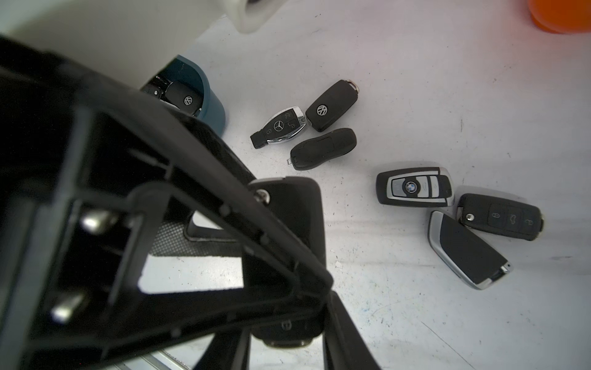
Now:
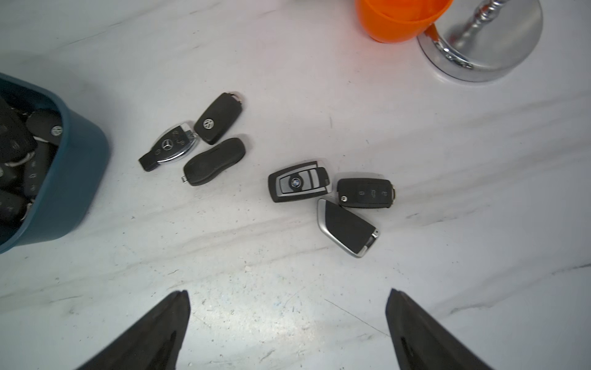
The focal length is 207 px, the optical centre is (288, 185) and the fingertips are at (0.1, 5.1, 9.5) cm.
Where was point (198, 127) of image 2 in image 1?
[311, 113]
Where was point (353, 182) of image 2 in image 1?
[487, 200]
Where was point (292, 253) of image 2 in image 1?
[389, 262]
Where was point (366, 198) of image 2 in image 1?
[501, 222]
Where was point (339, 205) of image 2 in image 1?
[460, 223]
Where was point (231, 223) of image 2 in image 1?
[327, 214]
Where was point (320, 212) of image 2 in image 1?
[433, 225]
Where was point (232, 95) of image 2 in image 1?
[350, 83]
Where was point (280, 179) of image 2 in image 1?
[393, 180]
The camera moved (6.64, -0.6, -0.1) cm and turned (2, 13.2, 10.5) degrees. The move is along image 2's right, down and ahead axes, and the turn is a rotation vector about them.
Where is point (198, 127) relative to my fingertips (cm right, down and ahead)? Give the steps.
In image 1: (311, 113)
Lens distortion: small
Without the rotation = (311, 113) rotated by (-2, -13.2, -10.5) degrees = (251, 122)
Disparity in x = 251 - 198 = 53 px
Pixels from centre = 251 - 288 = -37 px
Depth = (focal length * move right - pixels from centre * move ahead) / disparity = (207 * 6.64 - (-37) * (-0.1)) / 53 = (1374.48 - 3.7) / 53 = 1370.78 / 53 = 25.9 cm
Right of the camera: about -11.1 cm
Down from the camera: about -6.6 cm
From the fingertips = (right, down, depth) - fingertips = (-11.1, -6.6, 25.9) - (0.1, 5.1, 9.5) = (-11.2, -11.7, 16.4) cm
Between the fingers? no
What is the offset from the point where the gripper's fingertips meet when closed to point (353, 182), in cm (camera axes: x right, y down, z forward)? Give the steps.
In image 1: (487, 200)
Lens distortion: small
Without the rotation = (487, 200) rotated by (-2, -13.2, -10.5) degrees = (411, 178)
Disparity in x = 411 - 353 = 58 px
Pixels from centre = 411 - 288 = 123 px
Depth = (focal length * move right - pixels from centre * move ahead) / disparity = (207 * 6.64 - 123 * (-0.1)) / 58 = (1374.48 - (-12.3)) / 58 = 1386.78 / 58 = 23.9 cm
Right of the camera = (x - centre x) * depth / focal length = (353 - 288) * 23.9 / 207 = 7.5 cm
Down from the camera = (y - centre y) * depth / focal length = (182 - 185) * 23.9 / 207 = -0.3 cm
From the fingertips = (right, down, depth) - fingertips = (7.5, -0.3, 23.9) - (0.1, 5.1, 9.5) = (7.4, -5.4, 14.4) cm
Between the fingers? no
